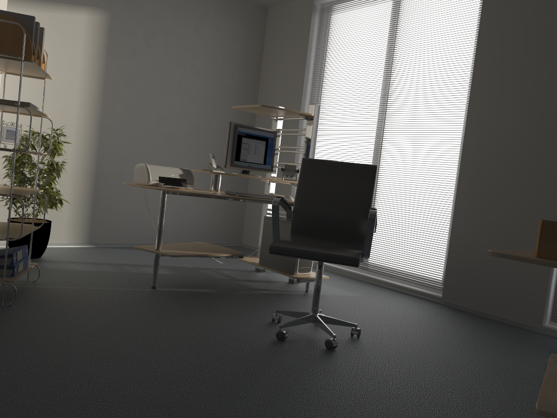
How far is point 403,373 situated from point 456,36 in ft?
10.5

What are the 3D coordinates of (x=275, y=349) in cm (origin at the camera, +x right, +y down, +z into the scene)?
(-2, 73, 253)

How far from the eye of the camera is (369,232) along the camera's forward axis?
263 centimetres

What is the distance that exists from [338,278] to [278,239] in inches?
80.2

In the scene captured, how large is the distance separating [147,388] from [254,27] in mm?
4952

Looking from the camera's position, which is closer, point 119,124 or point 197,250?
point 197,250

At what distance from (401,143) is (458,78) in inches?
30.5

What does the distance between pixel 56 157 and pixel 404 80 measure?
11.2ft

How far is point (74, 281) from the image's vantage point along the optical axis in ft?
11.2

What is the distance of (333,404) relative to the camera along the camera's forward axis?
196 centimetres

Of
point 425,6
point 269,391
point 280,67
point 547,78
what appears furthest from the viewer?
point 280,67

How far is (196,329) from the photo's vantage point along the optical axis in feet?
8.84

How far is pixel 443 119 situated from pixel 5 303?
363cm

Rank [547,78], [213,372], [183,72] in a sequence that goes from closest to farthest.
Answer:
[213,372], [547,78], [183,72]

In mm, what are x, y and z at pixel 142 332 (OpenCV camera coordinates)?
(-720, 651, 2550)

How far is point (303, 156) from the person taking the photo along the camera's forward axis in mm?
4193

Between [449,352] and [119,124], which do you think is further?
[119,124]

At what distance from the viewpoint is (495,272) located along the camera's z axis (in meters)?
3.77

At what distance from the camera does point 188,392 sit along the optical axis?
75.7 inches

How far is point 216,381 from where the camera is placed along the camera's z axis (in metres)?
2.05

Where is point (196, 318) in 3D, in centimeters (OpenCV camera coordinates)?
(-49, 66, 290)

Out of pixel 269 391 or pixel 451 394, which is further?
pixel 451 394

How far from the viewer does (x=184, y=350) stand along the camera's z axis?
7.74 feet
